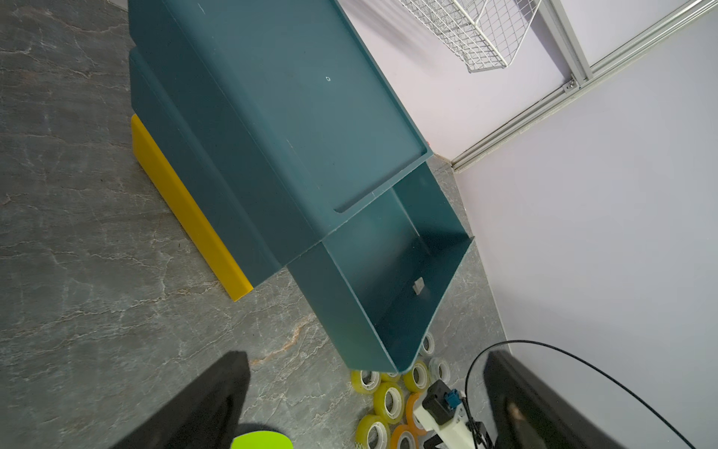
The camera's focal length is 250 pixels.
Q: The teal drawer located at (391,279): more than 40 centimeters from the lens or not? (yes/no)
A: No.
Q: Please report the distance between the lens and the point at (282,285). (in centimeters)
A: Roughly 35.3 centimeters.
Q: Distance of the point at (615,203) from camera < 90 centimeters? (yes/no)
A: Yes.
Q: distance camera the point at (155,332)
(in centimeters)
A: About 25.5 centimeters.
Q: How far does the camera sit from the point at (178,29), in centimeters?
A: Roughly 15.1 centimeters.
